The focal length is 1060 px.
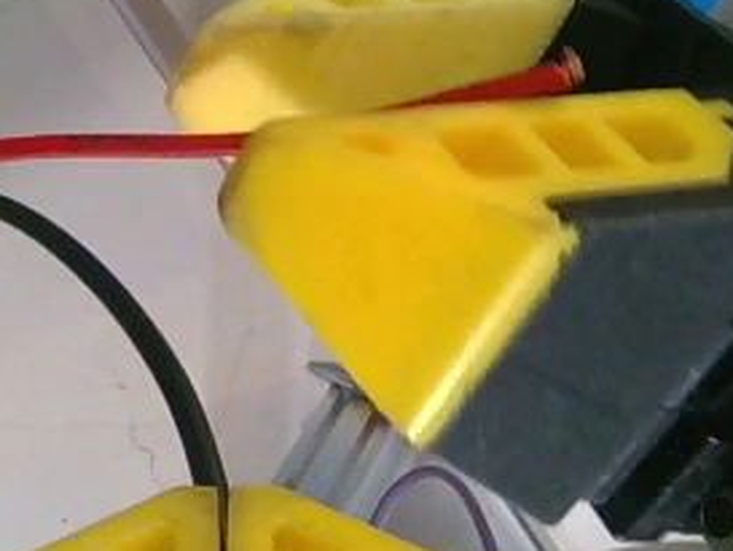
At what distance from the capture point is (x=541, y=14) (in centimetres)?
16.7

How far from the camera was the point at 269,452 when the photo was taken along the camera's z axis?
65.5cm

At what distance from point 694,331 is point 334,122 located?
51 millimetres

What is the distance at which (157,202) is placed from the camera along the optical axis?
637 mm

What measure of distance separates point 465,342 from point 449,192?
0.057 ft

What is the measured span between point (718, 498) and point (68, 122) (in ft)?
1.630

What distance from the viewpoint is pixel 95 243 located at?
1.925 ft

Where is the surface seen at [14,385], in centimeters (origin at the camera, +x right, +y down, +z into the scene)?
(-17.5, 5.5, 51.6)

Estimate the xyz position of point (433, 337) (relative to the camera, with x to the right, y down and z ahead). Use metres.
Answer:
(0.007, 0.007, 0.124)

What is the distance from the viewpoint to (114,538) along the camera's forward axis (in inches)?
3.23

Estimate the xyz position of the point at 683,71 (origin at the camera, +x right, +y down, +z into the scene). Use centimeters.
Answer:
(5.0, -3.3, 17.4)

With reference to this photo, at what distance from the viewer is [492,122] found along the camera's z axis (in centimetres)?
13.1

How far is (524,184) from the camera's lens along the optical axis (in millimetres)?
124

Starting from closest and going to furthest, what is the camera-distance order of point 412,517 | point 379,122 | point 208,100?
point 379,122 → point 208,100 → point 412,517

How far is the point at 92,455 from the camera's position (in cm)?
54.4

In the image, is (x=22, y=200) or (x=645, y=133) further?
(x=22, y=200)

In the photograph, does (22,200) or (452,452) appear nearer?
(452,452)

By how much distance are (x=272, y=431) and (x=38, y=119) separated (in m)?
0.237

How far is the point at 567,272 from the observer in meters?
0.121

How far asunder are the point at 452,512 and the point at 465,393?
694mm

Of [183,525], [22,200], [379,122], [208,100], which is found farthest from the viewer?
[22,200]

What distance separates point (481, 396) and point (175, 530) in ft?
0.174

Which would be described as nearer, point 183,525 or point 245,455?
point 183,525
